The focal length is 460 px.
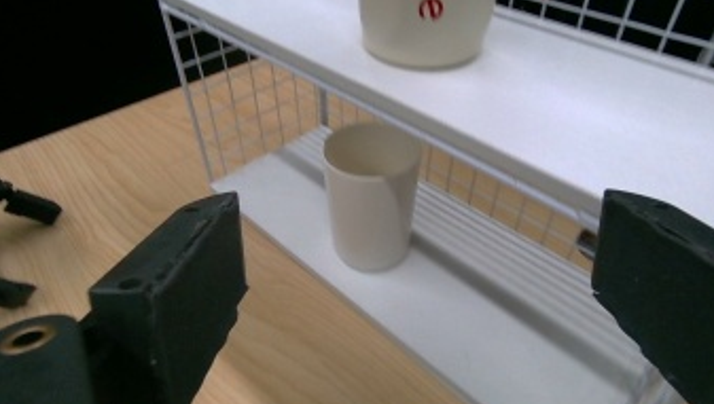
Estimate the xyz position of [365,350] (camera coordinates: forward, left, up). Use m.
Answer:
(0.345, -0.007, -0.109)

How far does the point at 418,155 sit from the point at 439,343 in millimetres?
134

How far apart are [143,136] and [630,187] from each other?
52.3 centimetres

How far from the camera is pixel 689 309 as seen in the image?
70 mm

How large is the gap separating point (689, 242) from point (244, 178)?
0.431 meters

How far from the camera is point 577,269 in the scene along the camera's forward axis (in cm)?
37.3

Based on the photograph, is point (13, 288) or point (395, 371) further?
point (13, 288)

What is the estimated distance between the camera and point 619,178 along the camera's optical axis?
17.4 centimetres

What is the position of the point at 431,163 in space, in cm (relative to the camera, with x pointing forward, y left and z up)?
(49.8, -8.1, 4.2)

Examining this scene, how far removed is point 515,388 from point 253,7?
0.309m

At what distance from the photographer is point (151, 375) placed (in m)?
0.068

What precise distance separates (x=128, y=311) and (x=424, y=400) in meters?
0.289

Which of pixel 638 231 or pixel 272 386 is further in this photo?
pixel 272 386

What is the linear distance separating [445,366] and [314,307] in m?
0.113

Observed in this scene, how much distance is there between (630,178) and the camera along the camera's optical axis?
0.571 ft

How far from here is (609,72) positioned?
237mm

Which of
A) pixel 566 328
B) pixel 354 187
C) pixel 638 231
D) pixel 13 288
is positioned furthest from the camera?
pixel 13 288

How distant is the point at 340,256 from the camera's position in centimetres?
38.2

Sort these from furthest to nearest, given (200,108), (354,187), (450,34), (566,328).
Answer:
(200,108), (566,328), (354,187), (450,34)

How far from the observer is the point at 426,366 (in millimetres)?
324

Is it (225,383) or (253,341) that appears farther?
(253,341)

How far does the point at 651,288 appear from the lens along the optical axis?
7.8cm

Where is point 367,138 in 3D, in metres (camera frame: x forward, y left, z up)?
(0.358, -0.009, 0.050)
